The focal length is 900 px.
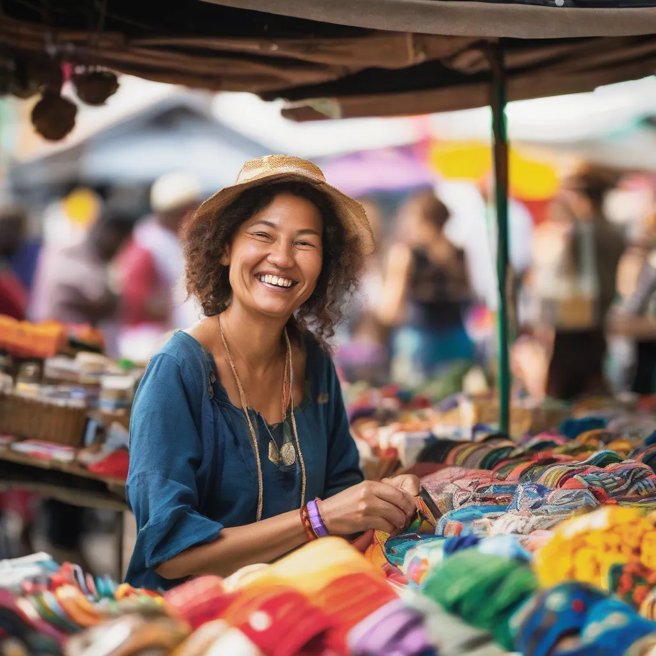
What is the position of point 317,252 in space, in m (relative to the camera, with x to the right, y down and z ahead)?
(-0.03, -0.20, 2.37)

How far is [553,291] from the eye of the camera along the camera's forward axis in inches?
272

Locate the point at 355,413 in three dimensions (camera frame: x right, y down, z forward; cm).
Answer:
(13, 41, 430)

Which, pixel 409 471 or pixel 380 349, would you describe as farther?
pixel 380 349

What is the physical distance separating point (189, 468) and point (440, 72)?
2.16 m

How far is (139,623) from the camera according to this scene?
130cm

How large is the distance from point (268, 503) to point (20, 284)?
5.40m

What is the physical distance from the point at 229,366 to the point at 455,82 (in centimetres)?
183

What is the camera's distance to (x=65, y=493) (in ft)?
11.8

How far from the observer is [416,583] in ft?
5.76

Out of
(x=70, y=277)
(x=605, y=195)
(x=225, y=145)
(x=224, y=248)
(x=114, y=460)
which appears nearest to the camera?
(x=224, y=248)

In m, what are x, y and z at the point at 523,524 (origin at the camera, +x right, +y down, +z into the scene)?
(0.42, 0.43, 1.95)

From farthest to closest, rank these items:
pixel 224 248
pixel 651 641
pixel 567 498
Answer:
pixel 224 248, pixel 567 498, pixel 651 641

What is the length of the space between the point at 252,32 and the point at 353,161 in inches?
249

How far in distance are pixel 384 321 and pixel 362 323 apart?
0.76 metres

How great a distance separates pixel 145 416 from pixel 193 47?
1.51m

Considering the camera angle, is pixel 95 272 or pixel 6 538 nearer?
pixel 6 538

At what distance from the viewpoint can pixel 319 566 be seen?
5.05ft

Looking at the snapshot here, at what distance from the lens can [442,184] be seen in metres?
9.09

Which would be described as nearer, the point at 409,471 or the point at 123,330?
the point at 409,471

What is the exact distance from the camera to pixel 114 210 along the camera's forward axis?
717 centimetres

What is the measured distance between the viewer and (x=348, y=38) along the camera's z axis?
2750 mm

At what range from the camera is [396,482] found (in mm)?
2316
